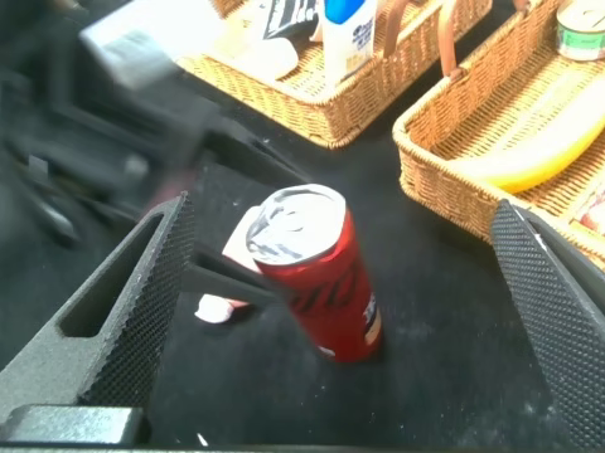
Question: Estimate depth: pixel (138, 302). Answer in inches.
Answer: 3.5 in.

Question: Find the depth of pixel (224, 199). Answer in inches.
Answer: 18.0 in.

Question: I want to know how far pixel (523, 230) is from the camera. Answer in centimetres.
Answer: 10.8 cm.

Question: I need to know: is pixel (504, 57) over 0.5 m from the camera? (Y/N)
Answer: N.

